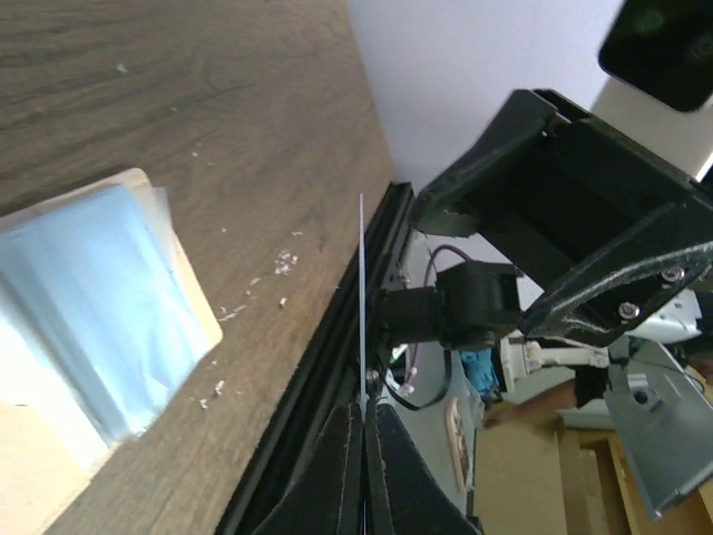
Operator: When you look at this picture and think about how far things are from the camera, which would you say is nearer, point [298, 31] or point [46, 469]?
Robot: point [46, 469]
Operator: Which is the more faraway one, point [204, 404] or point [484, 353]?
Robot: point [484, 353]
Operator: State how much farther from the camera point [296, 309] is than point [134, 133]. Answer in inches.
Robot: 4.9 inches
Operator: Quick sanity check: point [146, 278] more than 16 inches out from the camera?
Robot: nope
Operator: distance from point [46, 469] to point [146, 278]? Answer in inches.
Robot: 3.4 inches
